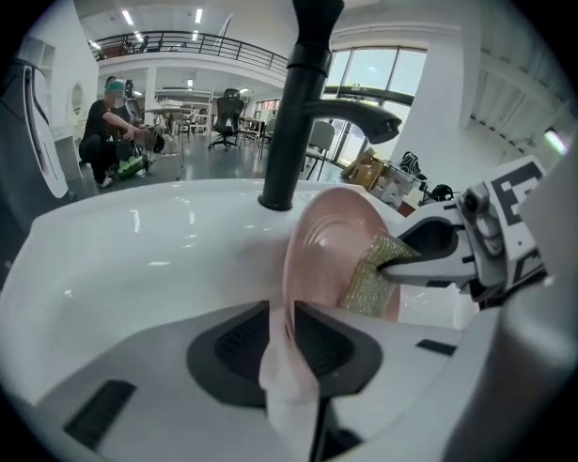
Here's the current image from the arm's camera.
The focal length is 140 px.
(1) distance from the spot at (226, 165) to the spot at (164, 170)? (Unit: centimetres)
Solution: about 79 centimetres
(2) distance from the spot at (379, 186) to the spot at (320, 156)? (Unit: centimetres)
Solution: about 198 centimetres
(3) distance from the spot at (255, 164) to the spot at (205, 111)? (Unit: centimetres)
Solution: about 394 centimetres
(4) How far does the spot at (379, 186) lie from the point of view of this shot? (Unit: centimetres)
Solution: about 280 centimetres
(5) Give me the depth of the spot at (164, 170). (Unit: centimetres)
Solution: about 121 centimetres
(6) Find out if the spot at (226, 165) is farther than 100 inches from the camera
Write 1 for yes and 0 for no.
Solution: 0
